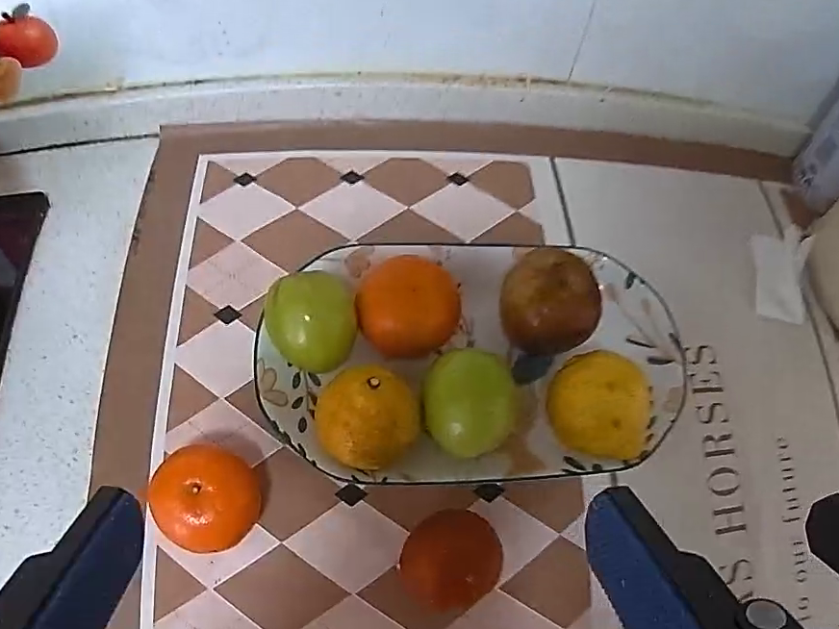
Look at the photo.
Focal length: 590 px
**If the arms must not cross, with one working from the image's left and the other from its right, which object goes to the left arm, the bright orange located at 203,497 or the yellow-orange citrus?
a: the bright orange
b: the yellow-orange citrus**
a

**If a flashlight at the brownish apple located at 551,302 were aimed straight at the yellow-orange citrus, which way across the photo would its beam point, left or right?
a: left
b: right**
a

